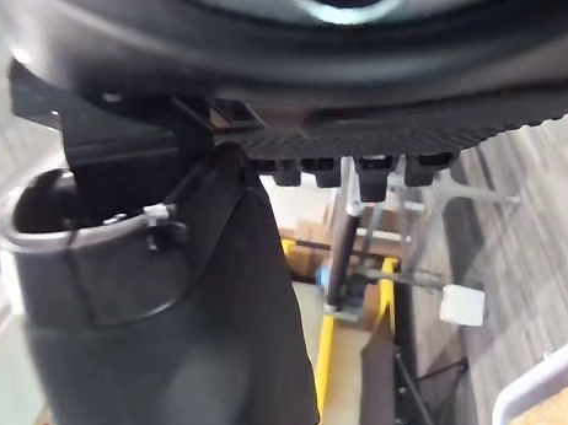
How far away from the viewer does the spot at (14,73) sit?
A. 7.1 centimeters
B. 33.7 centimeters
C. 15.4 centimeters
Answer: A
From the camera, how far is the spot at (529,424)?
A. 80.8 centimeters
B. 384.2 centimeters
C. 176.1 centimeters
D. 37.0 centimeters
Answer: D
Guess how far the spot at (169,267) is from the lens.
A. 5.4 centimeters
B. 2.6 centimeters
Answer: A
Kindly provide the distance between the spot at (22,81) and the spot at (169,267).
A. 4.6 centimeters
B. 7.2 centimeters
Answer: A
